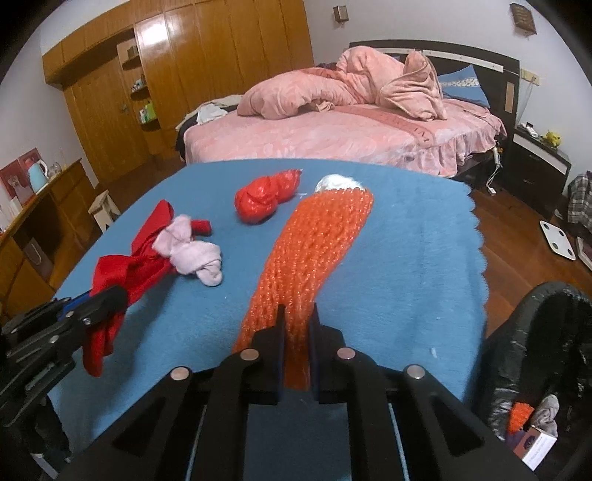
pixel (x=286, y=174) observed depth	10 in
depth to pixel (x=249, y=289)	8 in
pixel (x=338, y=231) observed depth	5 in
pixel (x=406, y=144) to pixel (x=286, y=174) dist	21 in
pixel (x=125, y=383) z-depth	5 in
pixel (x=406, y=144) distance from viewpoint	23 in
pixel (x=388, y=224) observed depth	9 in
